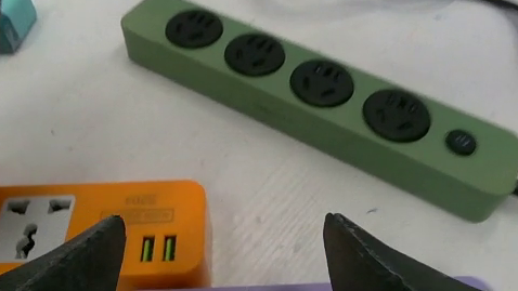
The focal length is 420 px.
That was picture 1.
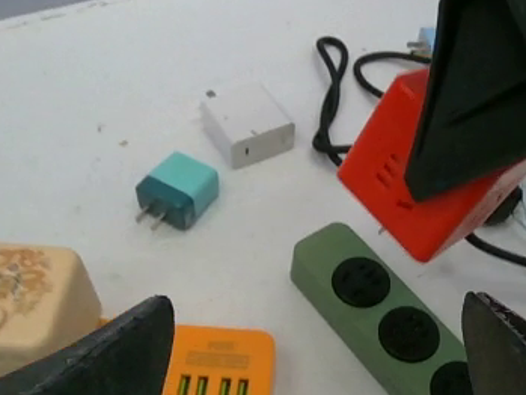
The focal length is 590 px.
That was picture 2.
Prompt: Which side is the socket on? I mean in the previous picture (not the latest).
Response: left

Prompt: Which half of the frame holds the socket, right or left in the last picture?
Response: right

